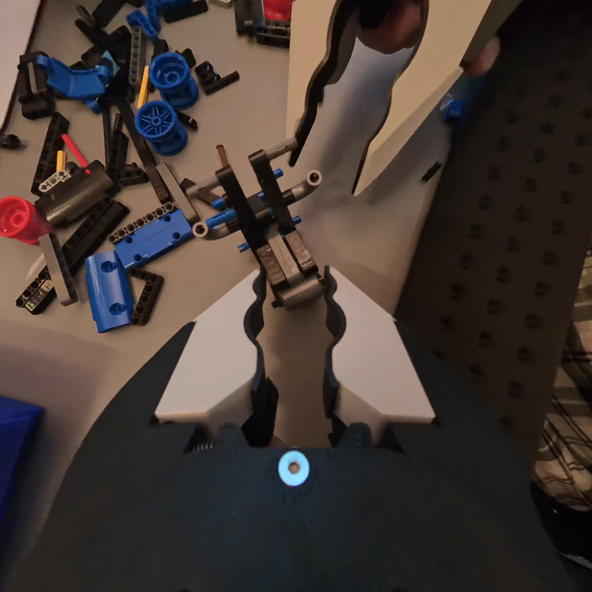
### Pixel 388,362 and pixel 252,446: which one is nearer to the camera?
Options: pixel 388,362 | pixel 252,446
pixel 388,362

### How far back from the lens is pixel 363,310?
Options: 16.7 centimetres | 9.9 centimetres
9.9 centimetres

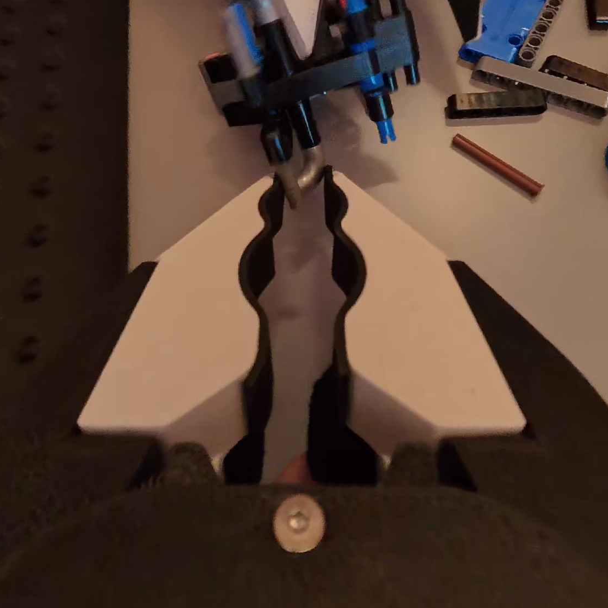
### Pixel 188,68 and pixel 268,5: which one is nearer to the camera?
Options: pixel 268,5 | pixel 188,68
pixel 268,5

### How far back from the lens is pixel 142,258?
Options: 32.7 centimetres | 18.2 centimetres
18.2 centimetres

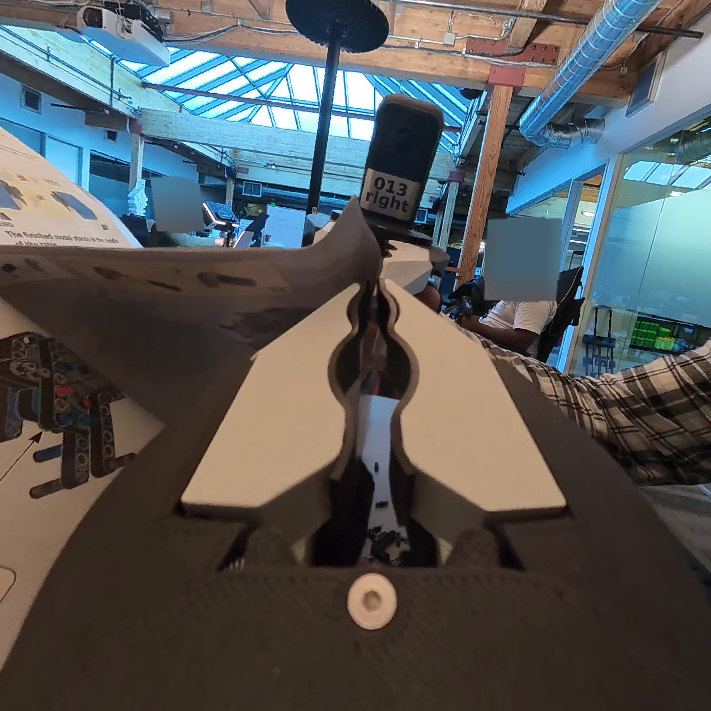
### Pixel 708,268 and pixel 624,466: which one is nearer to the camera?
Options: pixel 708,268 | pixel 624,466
pixel 624,466

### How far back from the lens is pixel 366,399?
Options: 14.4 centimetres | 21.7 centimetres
21.7 centimetres

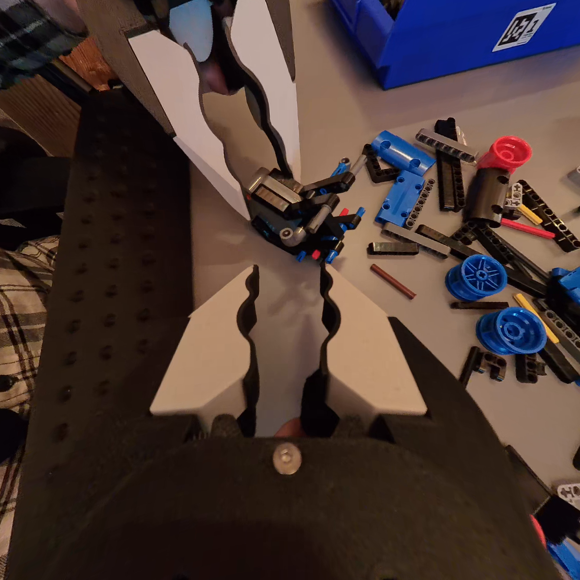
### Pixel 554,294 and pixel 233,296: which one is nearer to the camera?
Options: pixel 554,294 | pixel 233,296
pixel 233,296

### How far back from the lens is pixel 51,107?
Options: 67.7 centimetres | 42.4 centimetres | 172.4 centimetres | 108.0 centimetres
42.4 centimetres

